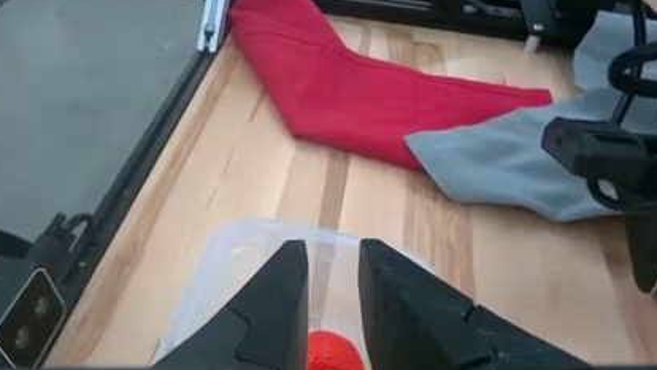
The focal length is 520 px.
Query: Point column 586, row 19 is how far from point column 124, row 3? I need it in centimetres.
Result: 224.5 centimetres
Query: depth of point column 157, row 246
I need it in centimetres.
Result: 32.5 centimetres
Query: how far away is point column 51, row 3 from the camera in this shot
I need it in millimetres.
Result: 2262 millimetres
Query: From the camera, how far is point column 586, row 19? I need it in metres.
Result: 0.540 metres
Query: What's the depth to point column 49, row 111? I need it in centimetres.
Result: 172.0 centimetres
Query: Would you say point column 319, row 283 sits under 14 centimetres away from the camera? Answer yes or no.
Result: No
